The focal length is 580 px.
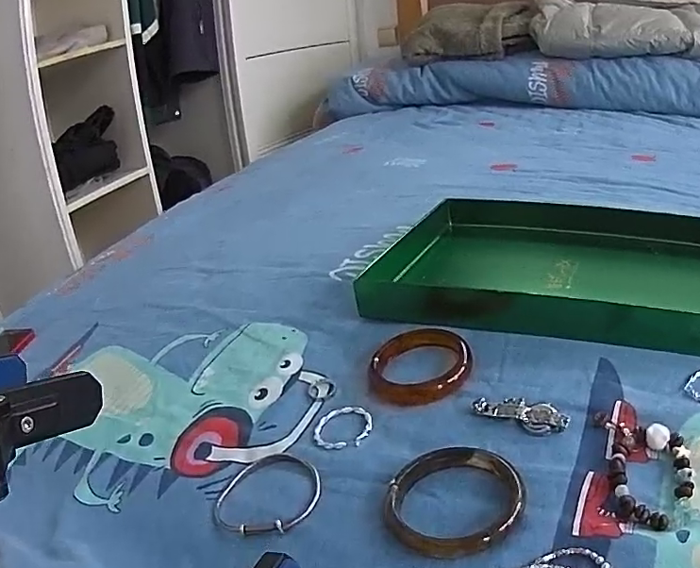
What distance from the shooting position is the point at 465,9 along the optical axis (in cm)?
159.7

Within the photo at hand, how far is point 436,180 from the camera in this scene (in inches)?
33.82

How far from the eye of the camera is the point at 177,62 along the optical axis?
157.6 centimetres

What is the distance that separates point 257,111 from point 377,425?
1635 mm

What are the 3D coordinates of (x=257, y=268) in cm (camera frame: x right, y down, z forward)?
(-10.6, -2.0, 65.7)

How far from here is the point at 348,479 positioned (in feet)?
1.10

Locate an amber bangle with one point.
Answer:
[421, 366]

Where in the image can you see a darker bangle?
(454, 501)

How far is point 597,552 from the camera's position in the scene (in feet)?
0.80

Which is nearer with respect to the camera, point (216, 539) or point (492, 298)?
point (216, 539)

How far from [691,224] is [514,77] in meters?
1.07

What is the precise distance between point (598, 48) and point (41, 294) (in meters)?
1.36

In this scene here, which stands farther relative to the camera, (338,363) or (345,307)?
(345,307)

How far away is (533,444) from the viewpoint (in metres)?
0.32

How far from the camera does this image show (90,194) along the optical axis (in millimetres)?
1418

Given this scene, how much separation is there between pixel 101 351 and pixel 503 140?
0.84 m

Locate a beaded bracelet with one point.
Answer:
(645, 477)

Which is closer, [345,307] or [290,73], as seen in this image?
[345,307]

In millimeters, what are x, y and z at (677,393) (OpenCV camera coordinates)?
(211, 67, 329)

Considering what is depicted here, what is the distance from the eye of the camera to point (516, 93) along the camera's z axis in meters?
1.47
